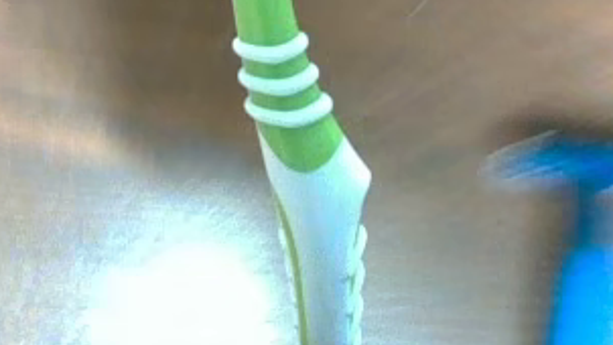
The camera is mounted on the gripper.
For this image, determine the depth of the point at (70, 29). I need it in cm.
16.0 cm
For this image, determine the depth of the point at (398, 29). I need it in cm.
16.7 cm
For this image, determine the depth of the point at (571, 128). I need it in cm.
17.5 cm
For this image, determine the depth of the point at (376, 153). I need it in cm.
17.2 cm
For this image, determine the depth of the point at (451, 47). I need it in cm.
16.9 cm
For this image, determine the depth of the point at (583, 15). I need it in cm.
17.0 cm
